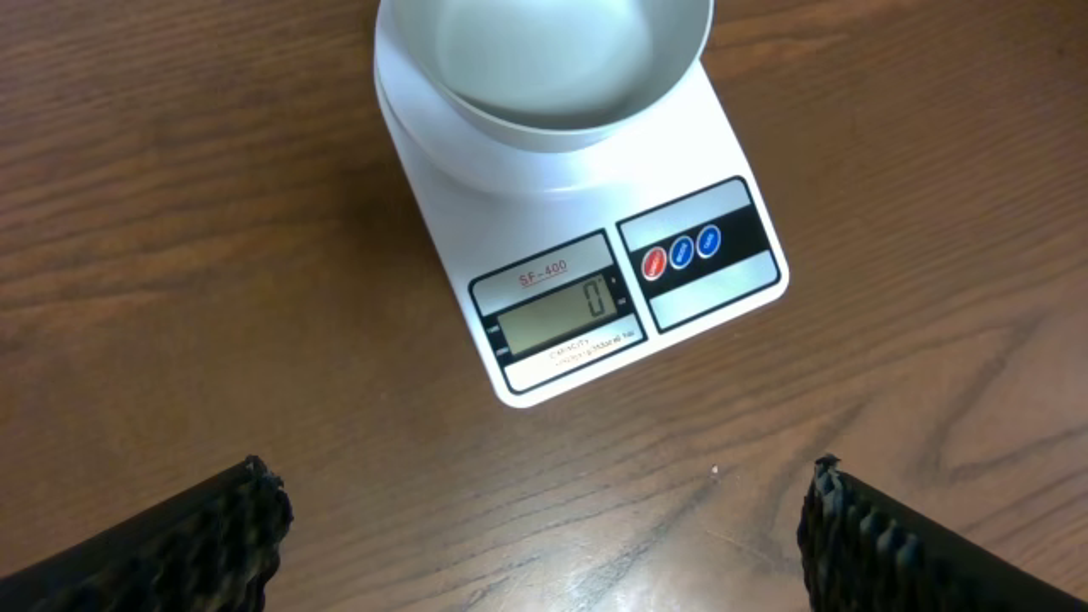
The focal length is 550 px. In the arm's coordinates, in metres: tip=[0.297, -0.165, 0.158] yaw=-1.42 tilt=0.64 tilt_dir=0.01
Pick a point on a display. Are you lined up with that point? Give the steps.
Display: pixel (580, 305)
Where the gripper would land if lowered straight down: (509, 439)
Error right in the picture ≈ 0.030 m
Error up in the picture ≈ 0.061 m
Picture right, in the arm's axes = (cos(yaw), sin(yaw)) = (cos(-1.42), sin(-1.42)) = (0.150, -0.989)
Picture up, in the arm's axes = (-sin(yaw), cos(yaw)) = (0.989, 0.150)
Move = error right · picture right + error up · picture up = 0.030 · (0.150, -0.989) + 0.061 · (0.989, 0.150) = (0.065, -0.021) m
New position = tip + move = (0.297, -0.165) + (0.065, -0.021) = (0.362, -0.186) m
Distance to move = √(0.065² + (-0.021)²) = 0.068 m
Lined up (within 0.02 m)? 0.068 ≥ 0.02, so no
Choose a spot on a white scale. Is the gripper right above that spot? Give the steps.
White scale: pixel (606, 243)
Where the gripper would land if lowered straight down: (509, 439)
Error right in the picture ≈ 0.041 m
Error up in the picture ≈ 0.089 m
Picture right, in the arm's axes = (cos(yaw), sin(yaw)) = (cos(-1.42), sin(-1.42)) = (0.150, -0.989)
Picture up, in the arm's axes = (-sin(yaw), cos(yaw)) = (0.989, 0.150)
Move = error right · picture right + error up · picture up = 0.041 · (0.150, -0.989) + 0.089 · (0.989, 0.150) = (0.094, -0.027) m
New position = tip + move = (0.297, -0.165) + (0.094, -0.027) = (0.391, -0.192) m
Distance to move = √(0.094² + (-0.027)²) = 0.098 m
Lined up (within 0.02 m)? 0.098 ≥ 0.02, so no
